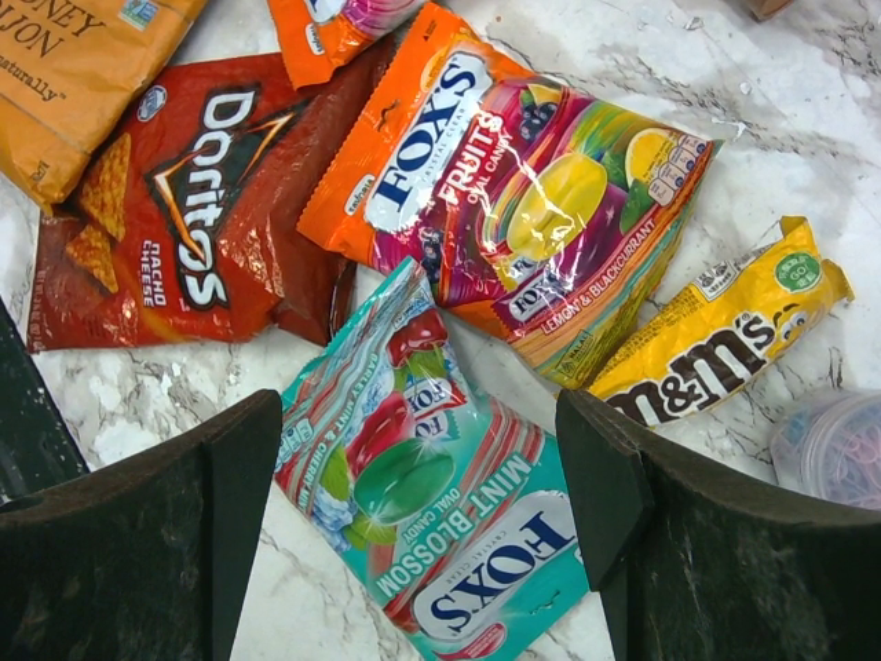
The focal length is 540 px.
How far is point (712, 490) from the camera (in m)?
0.077
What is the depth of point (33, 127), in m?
0.307
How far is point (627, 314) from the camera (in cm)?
24.0
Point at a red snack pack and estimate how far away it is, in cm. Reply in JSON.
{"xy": [179, 247], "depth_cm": 28.3}
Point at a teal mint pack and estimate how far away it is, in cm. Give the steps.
Pixel: (427, 482)
Edges: (327, 350), (555, 622)
Span in pixels = √((555 − 327)² + (622 − 350)²) = 355 px
True span ≈ 16.6 cm
Depth = focal length × true span / span in pixels = 540 × 16.6 / 355 = 25.3 cm
